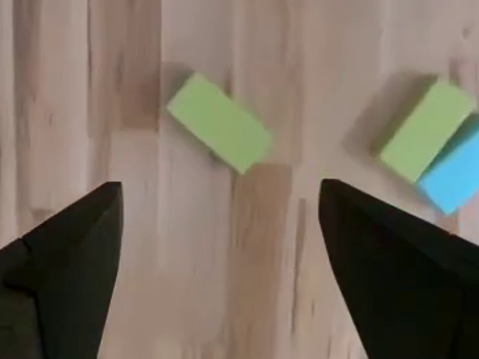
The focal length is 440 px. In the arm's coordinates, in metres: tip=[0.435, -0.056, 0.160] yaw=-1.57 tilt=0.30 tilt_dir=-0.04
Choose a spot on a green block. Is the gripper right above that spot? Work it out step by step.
Green block: at (217, 122)
Where the gripper would land: (199, 140)
Error right in the image ≈ 0.010 m
Error up in the image ≈ 0.011 m
Image right, in the arm's axes = (cos(yaw), sin(yaw)) = (cos(-1.57), sin(-1.57)) = (0.001, -1.000)
Image up, in the arm's axes = (-sin(yaw), cos(yaw)) = (1.000, 0.001)
Move = error right × image right + error up × image up = 0.010 × (0.001, -1.000) + 0.011 × (1.000, 0.001) = (0.011, -0.010) m
Goal = tip + move = (0.435, -0.056) + (0.011, -0.010) = (0.446, -0.066) m
Distance to move = √(0.011² + (-0.010)²) = 0.015 m
Lined up (within 0.02 m)? 0.015 < 0.02, so yes
